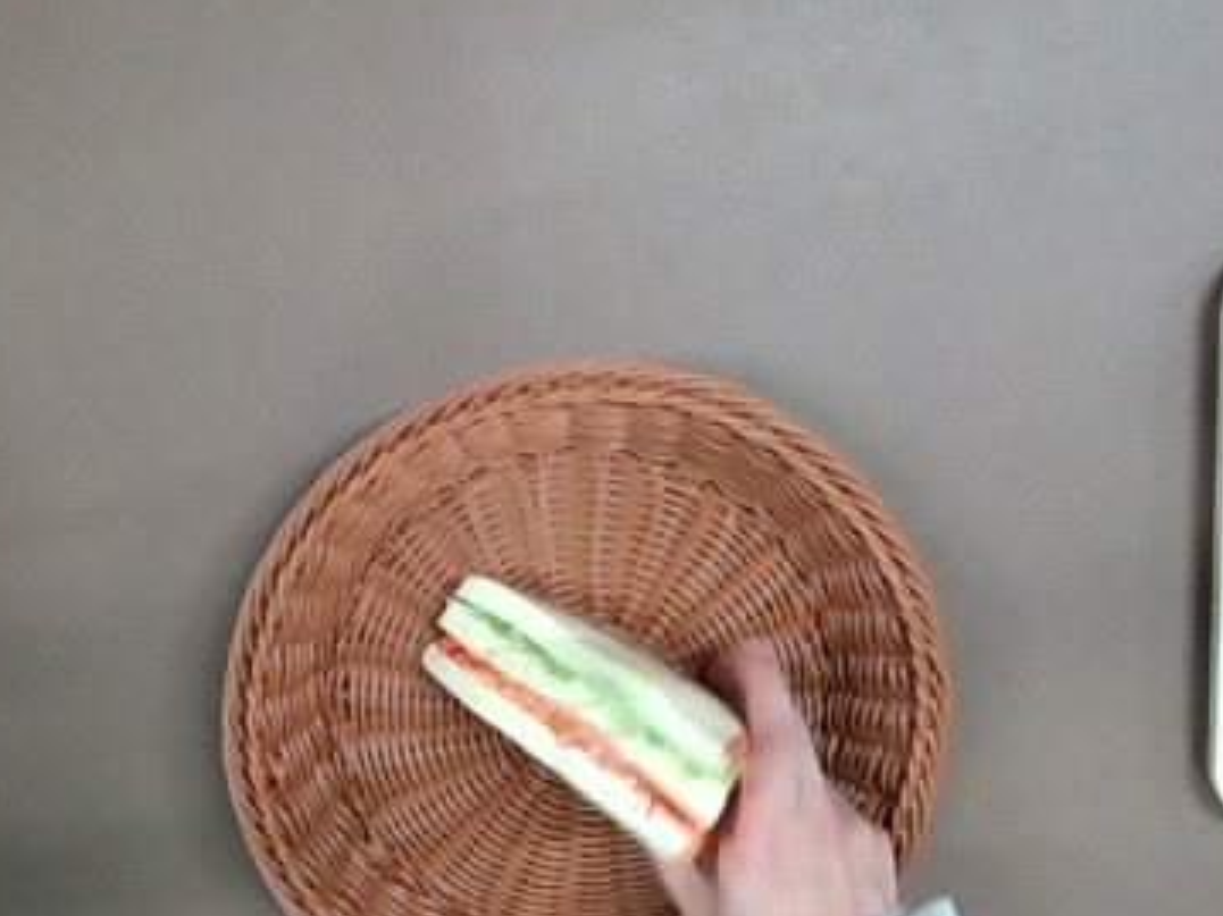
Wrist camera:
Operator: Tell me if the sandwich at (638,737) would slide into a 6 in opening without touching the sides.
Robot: Yes.
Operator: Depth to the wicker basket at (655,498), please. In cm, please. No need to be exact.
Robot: In camera coordinates, the wicker basket at (655,498) has a depth of 56 cm.
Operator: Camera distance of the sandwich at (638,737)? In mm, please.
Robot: Seen from the camera, the sandwich at (638,737) lies at a depth of 513 mm.
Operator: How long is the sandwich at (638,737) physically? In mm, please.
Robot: Based on the photo, the length of the sandwich at (638,737) is estimated at 137 mm.
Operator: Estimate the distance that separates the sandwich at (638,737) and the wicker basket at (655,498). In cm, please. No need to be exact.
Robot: The straight-line distance between the sandwich at (638,737) and the wicker basket at (655,498) is 11 cm.
